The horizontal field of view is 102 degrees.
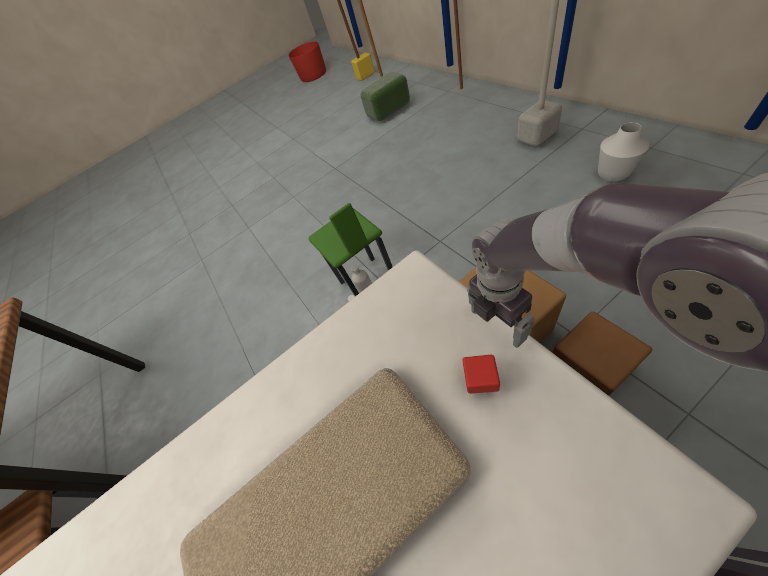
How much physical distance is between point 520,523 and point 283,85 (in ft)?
18.024

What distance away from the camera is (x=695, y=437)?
119.7 centimetres

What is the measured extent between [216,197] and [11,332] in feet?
6.942

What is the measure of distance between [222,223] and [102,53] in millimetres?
3635

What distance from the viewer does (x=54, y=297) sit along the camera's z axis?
2964 mm

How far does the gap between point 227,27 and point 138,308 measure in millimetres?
4715

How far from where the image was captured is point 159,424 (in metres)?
1.866

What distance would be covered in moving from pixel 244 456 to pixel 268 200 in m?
2.690

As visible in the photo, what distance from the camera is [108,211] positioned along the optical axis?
3.712m

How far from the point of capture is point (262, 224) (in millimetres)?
2734

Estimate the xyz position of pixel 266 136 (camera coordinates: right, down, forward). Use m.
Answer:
(-1.402, -1.808, 3.718)

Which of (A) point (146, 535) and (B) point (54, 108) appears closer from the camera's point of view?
(A) point (146, 535)

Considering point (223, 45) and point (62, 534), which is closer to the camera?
point (62, 534)

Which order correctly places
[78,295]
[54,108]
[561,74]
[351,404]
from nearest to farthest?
[351,404], [561,74], [78,295], [54,108]

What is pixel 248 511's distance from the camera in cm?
52.8

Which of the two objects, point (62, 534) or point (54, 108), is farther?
point (54, 108)

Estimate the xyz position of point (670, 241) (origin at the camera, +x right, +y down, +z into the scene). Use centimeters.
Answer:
(15.8, -2.6, 17.2)

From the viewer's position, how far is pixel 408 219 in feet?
7.495

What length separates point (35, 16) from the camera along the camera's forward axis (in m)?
3.715

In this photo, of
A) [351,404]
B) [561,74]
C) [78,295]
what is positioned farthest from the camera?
[78,295]

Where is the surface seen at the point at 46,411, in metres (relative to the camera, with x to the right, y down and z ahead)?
(-2.348, 0.859, 2.168)

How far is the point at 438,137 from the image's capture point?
276.6 centimetres

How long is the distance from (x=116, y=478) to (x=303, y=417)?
1.442 meters
